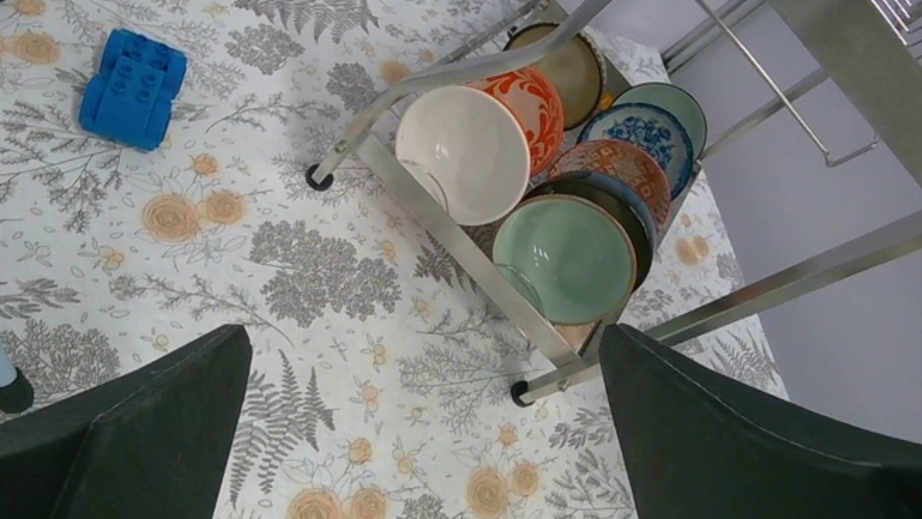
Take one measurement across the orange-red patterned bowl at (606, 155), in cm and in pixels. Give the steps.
True span: about 10.2 cm
Edges: (569, 149), (670, 200)
Span in the image = sqrt((670 - 569)^2 + (200 - 149)^2) = 113 px
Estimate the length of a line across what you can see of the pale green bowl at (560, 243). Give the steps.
True span: about 11.8 cm
Edges: (518, 206), (618, 307)
Span in the image = sqrt((618 - 518)^2 + (307 - 206)^2) = 142 px
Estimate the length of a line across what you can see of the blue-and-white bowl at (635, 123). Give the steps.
True span: about 10.6 cm
Edges: (601, 113), (692, 169)
Span in the image = sqrt((692 - 601)^2 + (169 - 113)^2) = 107 px
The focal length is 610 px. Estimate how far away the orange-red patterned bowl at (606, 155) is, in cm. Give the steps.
Distance from the camera = focal length * true span / span in the image = 610 * 10.2 / 113 = 55.1 cm
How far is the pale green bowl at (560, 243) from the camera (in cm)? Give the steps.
Distance from the camera = focal length * true span / span in the image = 610 * 11.8 / 142 = 50.7 cm
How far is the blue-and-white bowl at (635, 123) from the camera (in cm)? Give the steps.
Distance from the camera = focal length * true span / span in the image = 610 * 10.6 / 107 = 60.4 cm
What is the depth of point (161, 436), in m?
0.10
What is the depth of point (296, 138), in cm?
53.3
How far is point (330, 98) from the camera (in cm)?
57.1
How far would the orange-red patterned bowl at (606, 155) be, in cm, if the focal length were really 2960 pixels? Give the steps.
Distance from the camera = focal length * true span / span in the image = 2960 * 10.2 / 113 = 267.2 cm
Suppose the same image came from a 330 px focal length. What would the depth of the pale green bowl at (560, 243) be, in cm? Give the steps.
Distance from the camera = focal length * true span / span in the image = 330 * 11.8 / 142 = 27.4 cm
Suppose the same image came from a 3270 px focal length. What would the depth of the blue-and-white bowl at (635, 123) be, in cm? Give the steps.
Distance from the camera = focal length * true span / span in the image = 3270 * 10.6 / 107 = 323.9 cm
